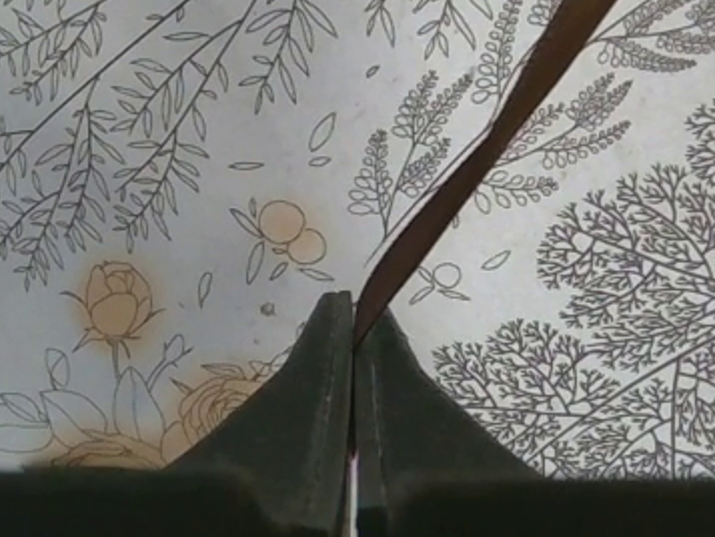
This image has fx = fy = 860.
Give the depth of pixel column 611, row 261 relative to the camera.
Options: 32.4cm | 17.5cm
17.5cm
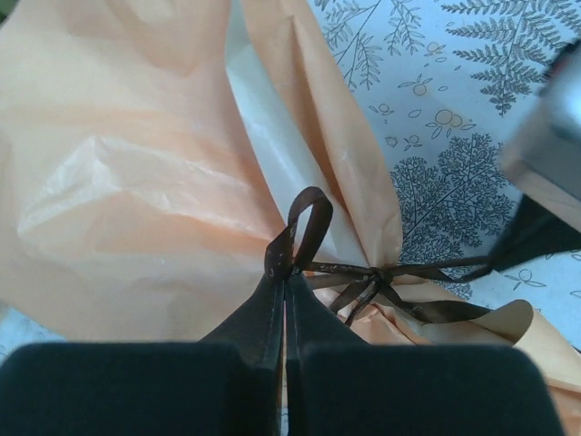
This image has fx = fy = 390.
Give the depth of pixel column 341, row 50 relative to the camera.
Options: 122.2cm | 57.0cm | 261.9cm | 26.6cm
26.6cm
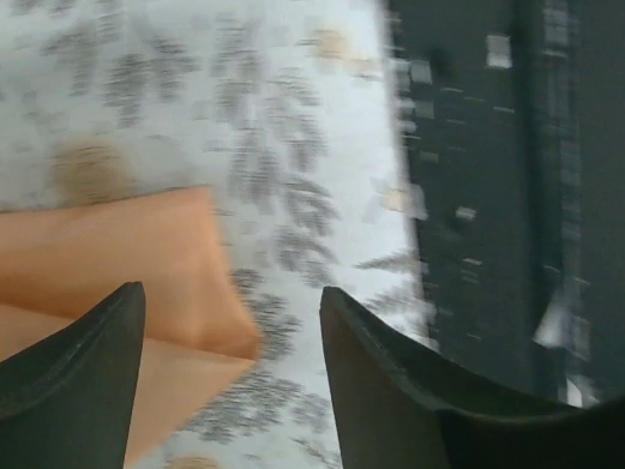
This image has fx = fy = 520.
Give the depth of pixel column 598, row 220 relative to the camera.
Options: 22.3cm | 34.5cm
22.3cm
